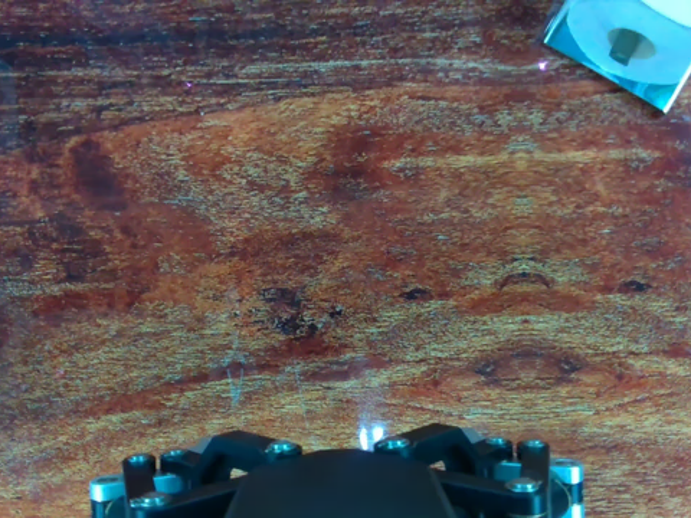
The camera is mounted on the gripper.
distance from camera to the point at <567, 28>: 44.4 cm
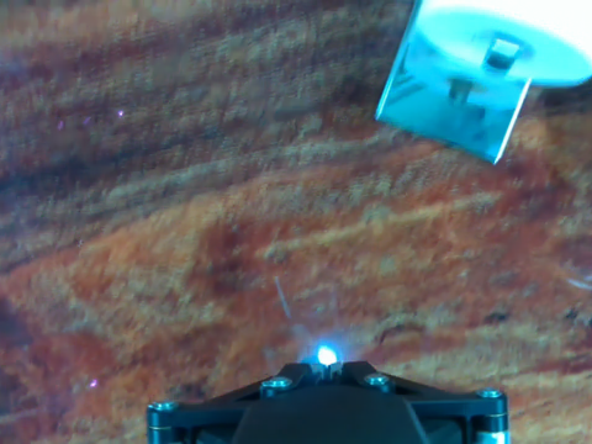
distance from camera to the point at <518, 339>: 42.2 cm
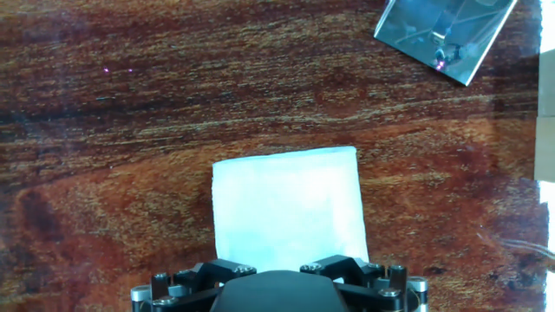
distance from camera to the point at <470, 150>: 36.6 cm
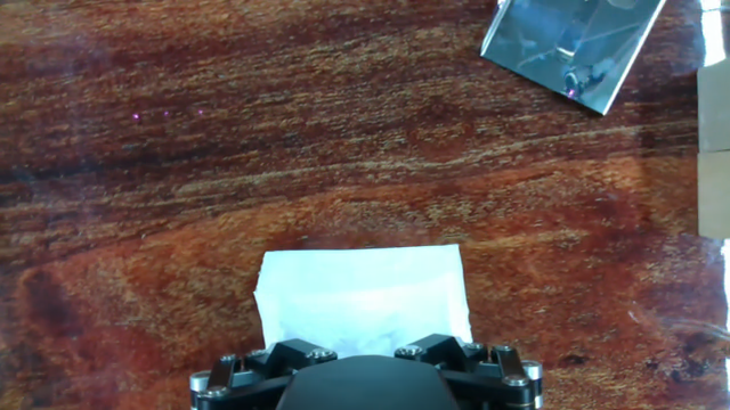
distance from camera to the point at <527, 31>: 36.0 cm
